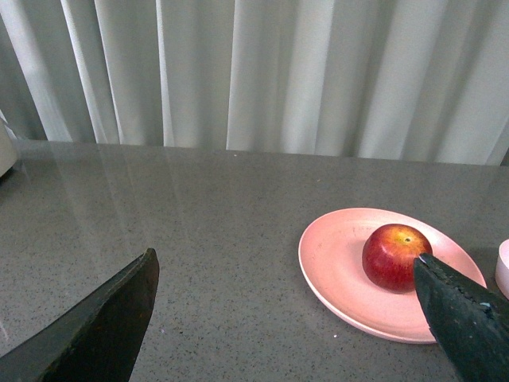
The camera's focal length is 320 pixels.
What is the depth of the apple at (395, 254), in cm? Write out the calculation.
Physical size ≈ 8.1 cm
Endpoints: (379, 286), (410, 226)
Size in pixels = √((410 - 379)² + (286 - 226)²) = 68 px
Distance from the camera = focal length × physical size / size in pixels = 320 × 8.1 / 68 = 38.1 cm
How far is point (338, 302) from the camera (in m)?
0.370
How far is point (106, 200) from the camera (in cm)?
56.6
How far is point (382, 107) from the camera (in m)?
0.651
